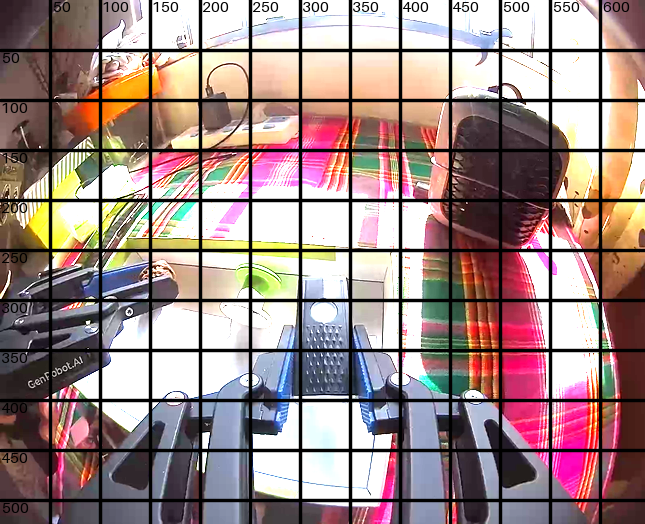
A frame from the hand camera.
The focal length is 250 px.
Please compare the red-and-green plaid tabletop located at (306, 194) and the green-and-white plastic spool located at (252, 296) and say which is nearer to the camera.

The green-and-white plastic spool

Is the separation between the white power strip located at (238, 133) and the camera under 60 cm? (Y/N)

Y

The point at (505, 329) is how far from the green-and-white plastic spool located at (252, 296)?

18.7 cm

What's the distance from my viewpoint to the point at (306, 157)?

31.2 cm

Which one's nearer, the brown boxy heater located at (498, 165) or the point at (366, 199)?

The brown boxy heater located at (498, 165)

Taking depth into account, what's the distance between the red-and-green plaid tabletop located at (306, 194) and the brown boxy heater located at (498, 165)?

18.9 cm

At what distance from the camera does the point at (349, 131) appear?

37.0 cm

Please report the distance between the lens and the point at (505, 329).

14.8 cm

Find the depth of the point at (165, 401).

6.0 cm

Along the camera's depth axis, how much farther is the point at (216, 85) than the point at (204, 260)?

19.4 cm

